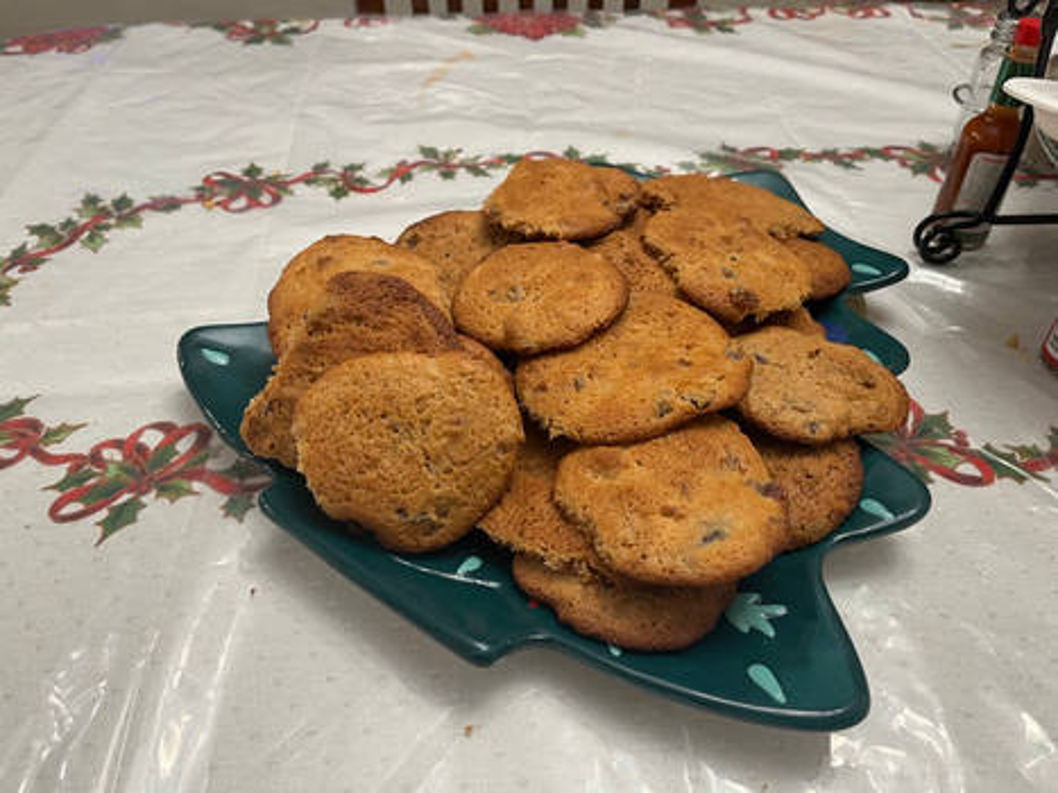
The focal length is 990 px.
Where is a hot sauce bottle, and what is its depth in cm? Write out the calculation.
Position in the image: (988, 139)
Edges: (957, 234), (1034, 16)
Size in pixels = √((1034 - 957)² + (234 - 16)²) = 231 px
Actual size ≈ 12.9 cm
Distance = focal length × actual size / size in pixels = 990 × 12.9 / 231 = 55.3 cm
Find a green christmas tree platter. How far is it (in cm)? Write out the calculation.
Position in the image: (492, 615)
Edges: (207, 418), (825, 587)
Size in pixels = √((825 - 207)² + (587 - 418)²) = 641 px
Actual size ≈ 22.9 cm
Distance = focal length × actual size / size in pixels = 990 × 22.9 / 641 = 35.4 cm
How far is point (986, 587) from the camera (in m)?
0.405
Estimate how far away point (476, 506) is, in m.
0.370
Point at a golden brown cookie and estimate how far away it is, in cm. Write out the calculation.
Position in the image: (676, 506)
Edges: (556, 492), (785, 517)
Size in pixels = √((785 - 556)² + (517 - 492)²) = 230 px
Actual size ≈ 8.3 cm
Distance = focal length × actual size / size in pixels = 990 × 8.3 / 230 = 35.7 cm
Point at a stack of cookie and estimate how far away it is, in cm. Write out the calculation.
Position in the image: (596, 390)
Edges: (279, 363), (900, 418)
Size in pixels = √((900 - 279)² + (418 - 363)²) = 623 px
Actual size ≈ 24.3 cm
Distance = focal length × actual size / size in pixels = 990 × 24.3 / 623 = 38.6 cm
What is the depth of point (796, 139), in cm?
73.6
